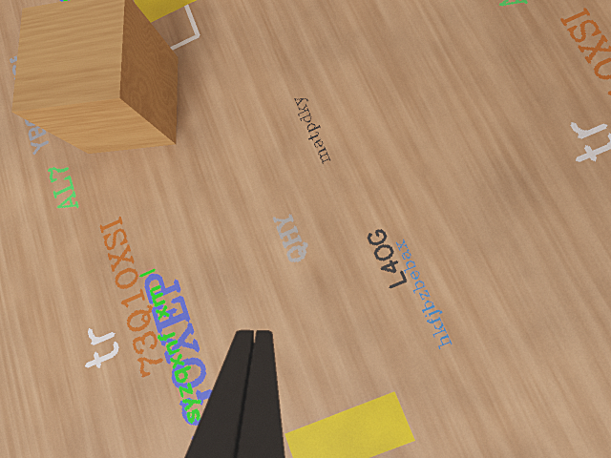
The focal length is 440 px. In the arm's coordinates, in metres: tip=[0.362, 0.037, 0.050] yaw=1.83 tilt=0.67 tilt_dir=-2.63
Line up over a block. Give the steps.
Block: at (96, 75)
Spot straight below the gripper: (317, 329)
Offset right in the image ≈ -0.097 m
Offset up in the image ≈ 0.115 m
Image right, in the arm's axes = (cos(yaw), sin(yaw)) = (cos(1.83), sin(1.83)) = (-0.256, 0.967)
Image up, in the arm's axes = (-sin(yaw), cos(yaw)) = (-0.967, -0.256)
Move = offset right × image right + offset up × image up = -0.097 × (-0.256, 0.967) + 0.115 × (-0.967, -0.256) = (-0.086, -0.123) m
New position = tip + move = (0.362, 0.037) + (-0.086, -0.123) = (0.276, -0.086) m
Length of the move = √((-0.086)² + (-0.123)²) = 0.150 m
Already lined up (within 0.02 m)? 0.150 ≥ 0.02, so no
